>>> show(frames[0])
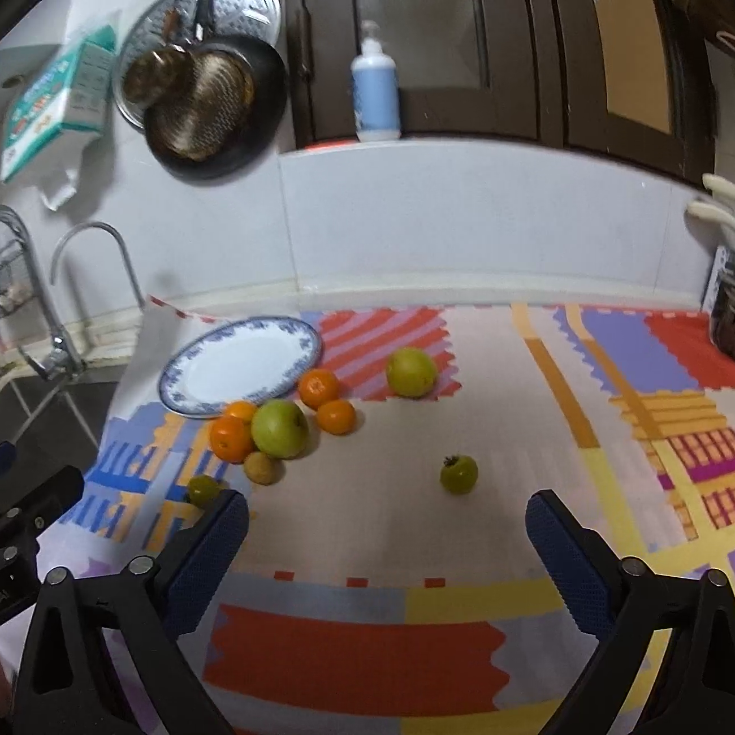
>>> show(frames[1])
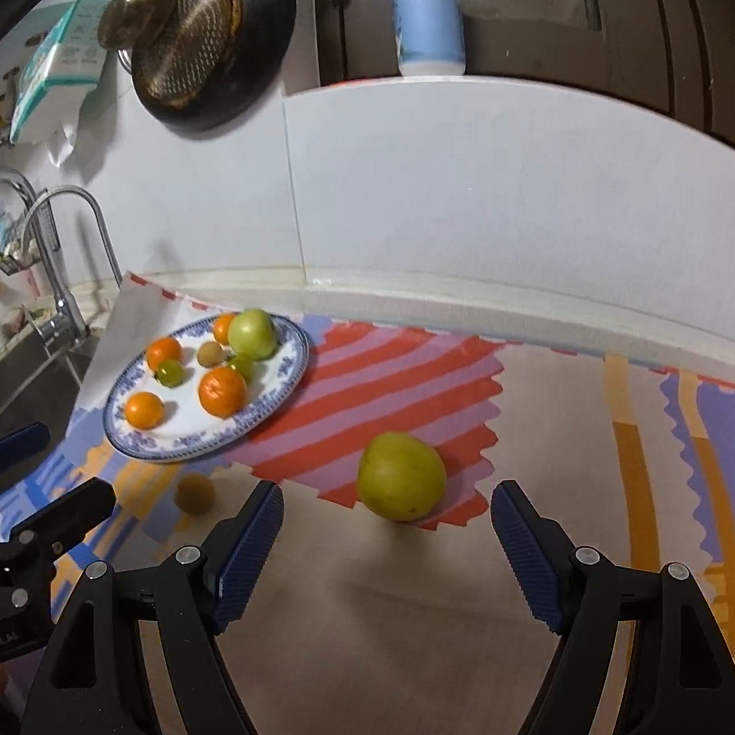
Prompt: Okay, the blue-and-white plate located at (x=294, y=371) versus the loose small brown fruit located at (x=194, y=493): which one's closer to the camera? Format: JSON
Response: {"value": "loose small brown fruit"}

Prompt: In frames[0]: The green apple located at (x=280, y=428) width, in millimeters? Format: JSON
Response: {"value_mm": 50}

